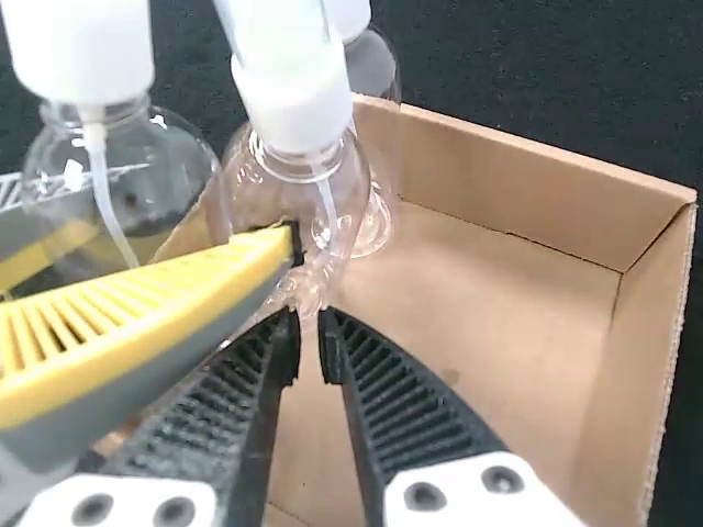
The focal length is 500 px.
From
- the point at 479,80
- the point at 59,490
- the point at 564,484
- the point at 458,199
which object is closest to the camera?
the point at 59,490

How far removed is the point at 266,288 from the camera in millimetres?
113

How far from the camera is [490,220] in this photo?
21.7 cm

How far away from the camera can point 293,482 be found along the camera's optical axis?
178 mm

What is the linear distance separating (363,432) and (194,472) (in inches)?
1.17

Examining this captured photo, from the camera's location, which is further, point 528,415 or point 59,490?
point 528,415

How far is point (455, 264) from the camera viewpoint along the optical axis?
216 millimetres

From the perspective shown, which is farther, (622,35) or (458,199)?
(622,35)

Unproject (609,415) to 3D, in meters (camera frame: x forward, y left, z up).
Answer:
(0.165, -0.087, -0.052)

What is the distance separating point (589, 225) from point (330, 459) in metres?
0.13

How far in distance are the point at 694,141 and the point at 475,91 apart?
110mm

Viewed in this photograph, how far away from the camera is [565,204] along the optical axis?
0.624ft

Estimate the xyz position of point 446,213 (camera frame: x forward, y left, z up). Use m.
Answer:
(0.227, -0.047, 0.021)

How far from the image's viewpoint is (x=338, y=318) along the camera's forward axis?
126mm

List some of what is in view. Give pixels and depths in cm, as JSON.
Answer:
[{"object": "box floor", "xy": [482, 320], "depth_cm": 20.3}]

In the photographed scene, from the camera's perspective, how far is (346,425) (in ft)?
0.61

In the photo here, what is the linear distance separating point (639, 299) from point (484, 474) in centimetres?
13.1

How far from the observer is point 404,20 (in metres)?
0.32
